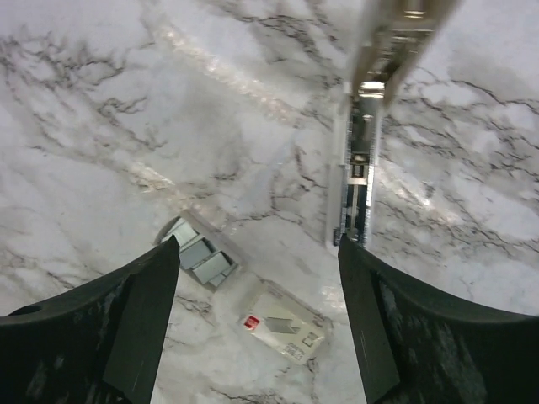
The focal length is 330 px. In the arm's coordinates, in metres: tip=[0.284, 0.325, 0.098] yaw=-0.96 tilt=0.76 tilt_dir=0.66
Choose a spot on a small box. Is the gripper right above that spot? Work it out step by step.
Small box: at (278, 319)
Where the gripper would land: (269, 218)
Offset right in the image: about 0.005 m
Offset up in the image: about -0.067 m
Image right, in the arm's axes = (cos(yaw), sin(yaw)) = (cos(-0.96), sin(-0.96)) = (0.574, -0.819)
Image up, in the arm's axes = (-sin(yaw), cos(yaw)) = (0.819, 0.574)
Move = offset right * image right + offset up * image up = 0.005 * (0.574, -0.819) + (-0.067) * (0.819, 0.574) = (-0.052, -0.043) m
New position = tip + move = (0.284, 0.325) + (-0.052, -0.043) = (0.232, 0.282) m
Distance to move = sqrt((-0.052)^2 + (-0.043)^2) = 0.067 m
Lined up (within 0.02 m)? 0.067 >= 0.02, so no
